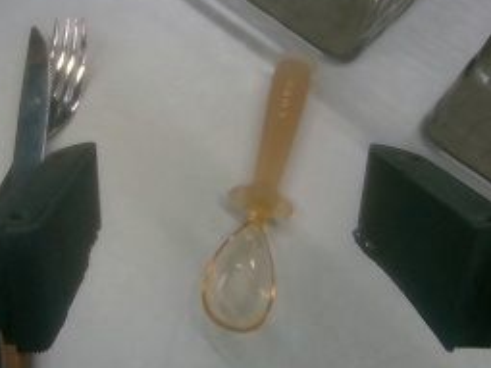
Query: Could you tell me whether the fork @ (68, 41) would fit into a gap 40 millimeters wide?
A: No B: Yes
Result: B: Yes
Query: Between the fork @ (68, 41) and the translucent orange spoon @ (239, 276), what's closest to the camera?
A: the translucent orange spoon B: the fork
Result: A: the translucent orange spoon
